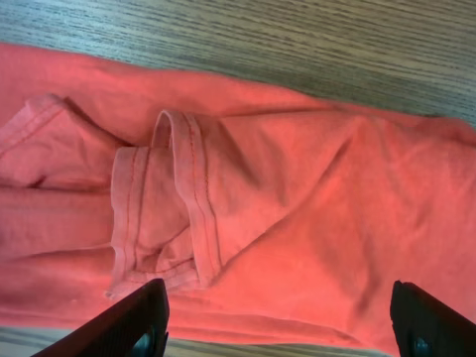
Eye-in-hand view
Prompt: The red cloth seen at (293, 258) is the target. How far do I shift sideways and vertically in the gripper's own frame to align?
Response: 0.3 cm to the right, then 5.5 cm down

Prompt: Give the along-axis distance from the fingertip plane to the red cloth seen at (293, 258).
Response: 8.6 cm

